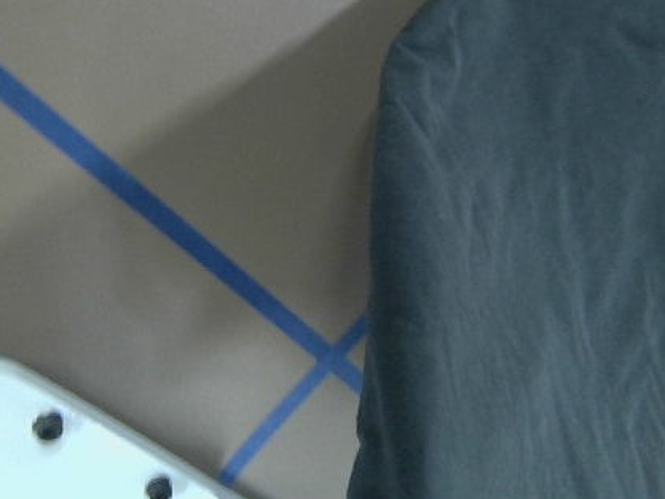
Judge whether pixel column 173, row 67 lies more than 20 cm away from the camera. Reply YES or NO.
YES
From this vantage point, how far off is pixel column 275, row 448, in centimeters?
about 37 cm
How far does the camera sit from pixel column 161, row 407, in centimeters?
about 34 cm
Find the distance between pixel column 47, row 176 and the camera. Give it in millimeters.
about 282 mm
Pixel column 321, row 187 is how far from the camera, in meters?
about 0.33 m
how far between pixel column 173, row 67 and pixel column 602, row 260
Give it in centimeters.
about 23 cm
